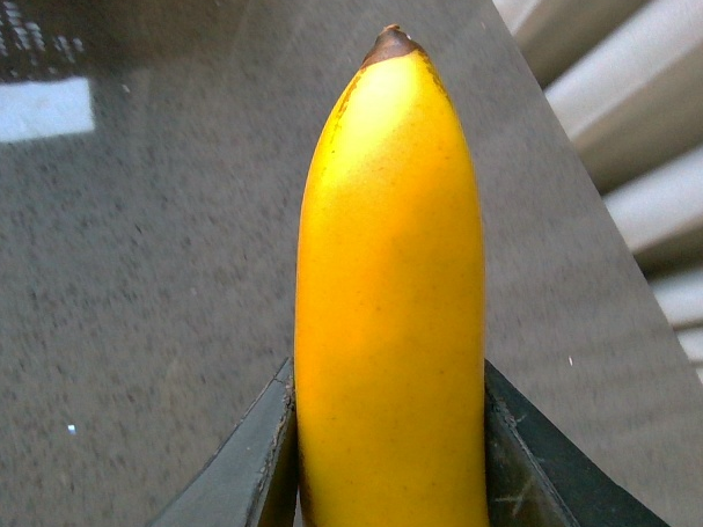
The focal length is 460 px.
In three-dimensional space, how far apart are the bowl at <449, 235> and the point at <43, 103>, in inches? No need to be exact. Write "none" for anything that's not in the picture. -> none
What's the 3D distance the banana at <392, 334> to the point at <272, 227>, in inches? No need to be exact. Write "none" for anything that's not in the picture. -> 9 in.
